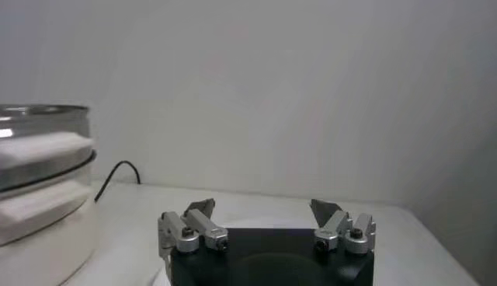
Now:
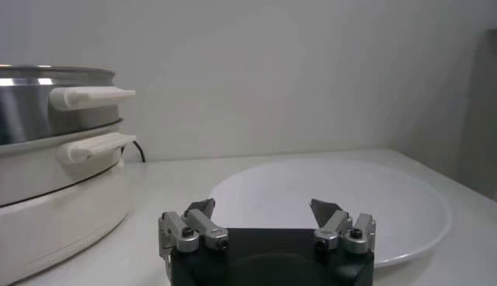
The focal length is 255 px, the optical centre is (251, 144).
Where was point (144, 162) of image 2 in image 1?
[139, 183]
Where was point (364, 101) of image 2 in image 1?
[381, 150]
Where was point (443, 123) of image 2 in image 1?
[478, 188]
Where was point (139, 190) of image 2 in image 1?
[114, 226]
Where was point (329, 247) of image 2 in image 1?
on the gripper
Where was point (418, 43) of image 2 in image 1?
[455, 92]
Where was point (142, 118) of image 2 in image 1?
[141, 140]
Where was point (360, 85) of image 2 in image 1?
[378, 132]
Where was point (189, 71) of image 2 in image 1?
[192, 97]
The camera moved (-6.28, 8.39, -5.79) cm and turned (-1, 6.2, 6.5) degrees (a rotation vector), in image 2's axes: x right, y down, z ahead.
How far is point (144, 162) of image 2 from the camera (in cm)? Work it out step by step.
Match in image 1: (139, 183)
Lens distortion: small
Without the rotation = (139, 183) rotated by (1, -6.2, -6.5) degrees = (110, 195)
Shift in x = 110 - 144 = -34 px
Pixels from centre = 110 - 251 = -141 px
Depth = (focal length * move right - pixels from centre * move ahead) / shift = (255 * (-6.28) - (-141) * (-5.79)) / (-34) = (-1601.4 - 816.39) / (-34) = -2417.79 / (-34) = 71.1 cm
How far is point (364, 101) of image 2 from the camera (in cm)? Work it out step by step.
Match in image 1: (381, 150)
Lens distortion: small
Without the rotation = (381, 150) rotated by (1, -6.2, -6.5) degrees = (348, 133)
Shift in y = 133 - 101 = 32 px
Pixels from centre = 133 - 144 = -11 px
Depth = (focal length * move down - pixels from centre * move ahead) / shift = (255 * 8.39 - (-11) * (-5.79)) / 32 = (2139.45 - 63.69) / 32 = 2075.76 / 32 = 64.9 cm
